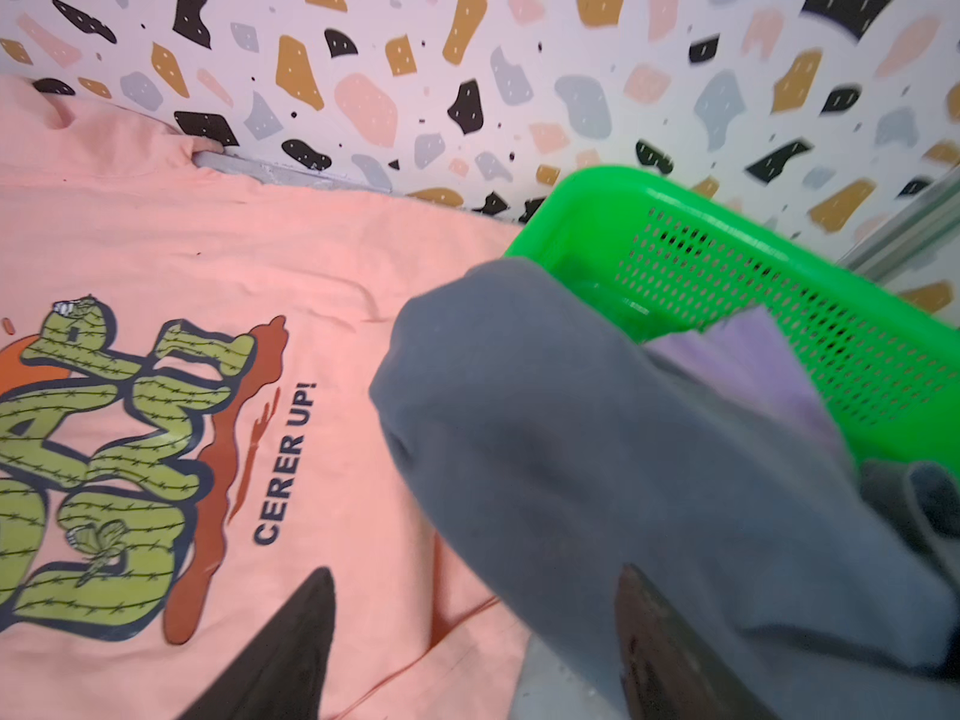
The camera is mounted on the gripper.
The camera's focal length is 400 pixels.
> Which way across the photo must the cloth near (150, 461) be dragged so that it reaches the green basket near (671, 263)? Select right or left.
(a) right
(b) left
a
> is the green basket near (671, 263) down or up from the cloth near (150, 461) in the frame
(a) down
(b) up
b
